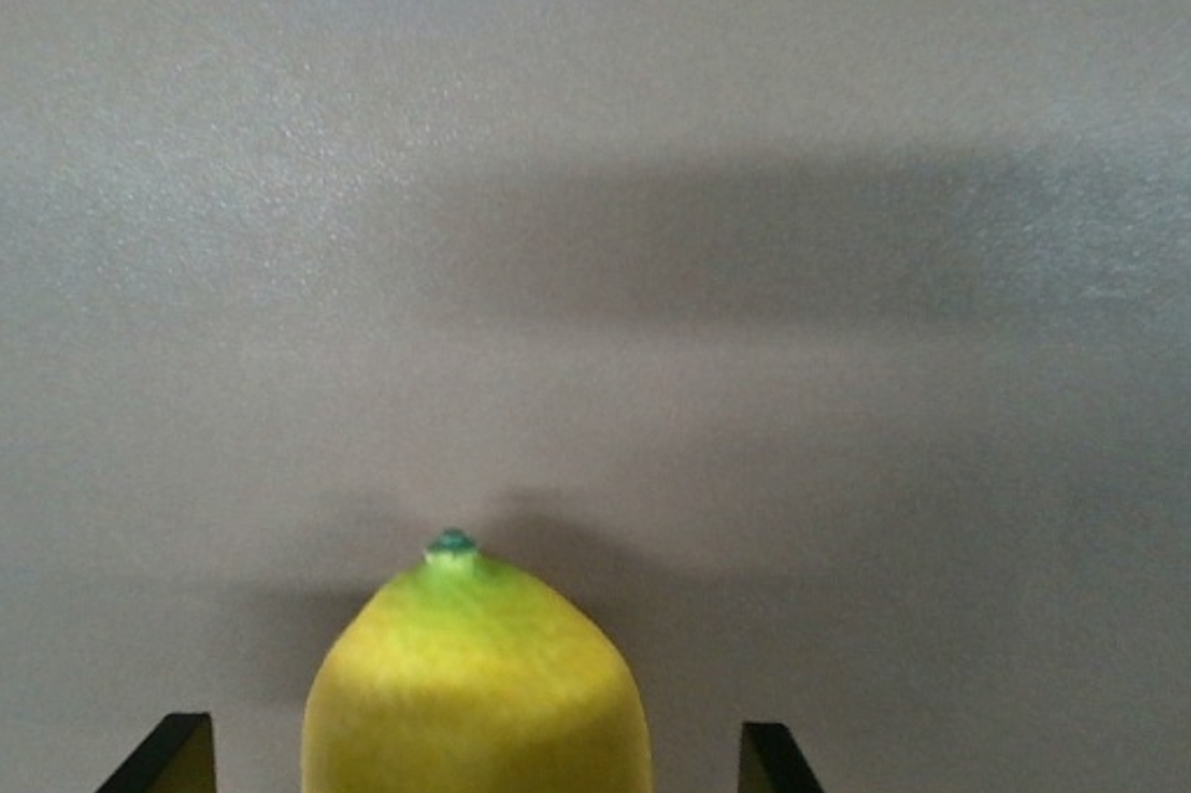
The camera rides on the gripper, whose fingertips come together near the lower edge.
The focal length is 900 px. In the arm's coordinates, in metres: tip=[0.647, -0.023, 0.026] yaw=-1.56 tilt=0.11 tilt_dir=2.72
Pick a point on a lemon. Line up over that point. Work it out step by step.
Lemon: pixel (473, 736)
Spot straight below the gripper: (478, 767)
Error right in the picture ≈ 0.003 m
Error up in the picture ≈ 0.023 m
Picture right, in the arm's axes = (cos(yaw), sin(yaw)) = (cos(-1.56), sin(-1.56)) = (0.011, -1.000)
Picture up, in the arm's axes = (-sin(yaw), cos(yaw)) = (1.000, 0.011)
Move = error right × picture right + error up × picture up = 0.003 × (0.011, -1.000) + 0.023 × (1.000, 0.011) = (0.023, -0.003) m
New position = tip + move = (0.647, -0.023) + (0.023, -0.003) = (0.670, -0.026) m
Length of the move = √(0.023² + (-0.003)²) = 0.023 m
Lined up before moving (within 0.02 m)? 0.023 ≥ 0.02, so no
